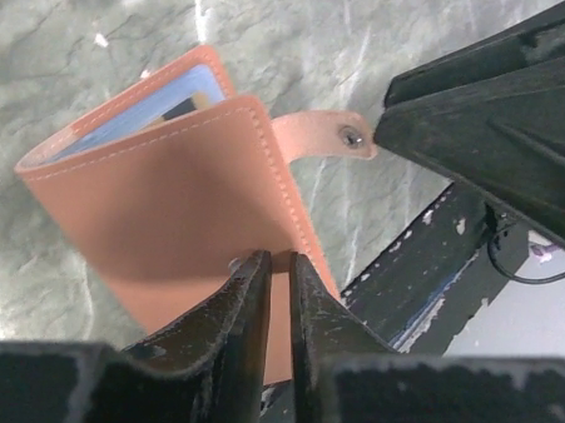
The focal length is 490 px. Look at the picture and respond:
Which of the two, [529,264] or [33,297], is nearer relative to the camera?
[33,297]

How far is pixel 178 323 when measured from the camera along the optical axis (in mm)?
90

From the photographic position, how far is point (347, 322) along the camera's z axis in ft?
0.30

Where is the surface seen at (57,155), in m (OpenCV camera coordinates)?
(-0.069, -0.017, 0.153)

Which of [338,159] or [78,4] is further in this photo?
[338,159]

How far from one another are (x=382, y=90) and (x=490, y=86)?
0.11m

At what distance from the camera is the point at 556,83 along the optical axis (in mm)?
126

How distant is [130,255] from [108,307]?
0.06 m

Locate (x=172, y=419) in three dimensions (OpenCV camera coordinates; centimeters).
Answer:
(-1.0, 1.9, 4.4)

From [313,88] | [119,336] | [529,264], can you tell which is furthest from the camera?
[529,264]

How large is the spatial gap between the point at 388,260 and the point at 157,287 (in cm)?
17.4

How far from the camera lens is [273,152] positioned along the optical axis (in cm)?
13.7

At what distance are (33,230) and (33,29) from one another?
6.2 cm

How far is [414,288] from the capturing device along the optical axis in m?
0.31

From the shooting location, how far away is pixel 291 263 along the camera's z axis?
0.13 meters

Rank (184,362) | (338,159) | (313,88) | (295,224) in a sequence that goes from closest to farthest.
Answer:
(184,362), (295,224), (313,88), (338,159)

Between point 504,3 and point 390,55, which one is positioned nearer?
point 390,55

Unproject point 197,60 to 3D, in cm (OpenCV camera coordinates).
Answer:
(-3.0, -5.4, 17.6)

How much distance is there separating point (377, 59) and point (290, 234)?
13.0cm

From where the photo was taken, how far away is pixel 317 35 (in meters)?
0.21

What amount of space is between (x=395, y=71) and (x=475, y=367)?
23.7 cm

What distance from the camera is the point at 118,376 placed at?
3.4 centimetres

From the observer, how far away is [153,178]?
11.9 centimetres
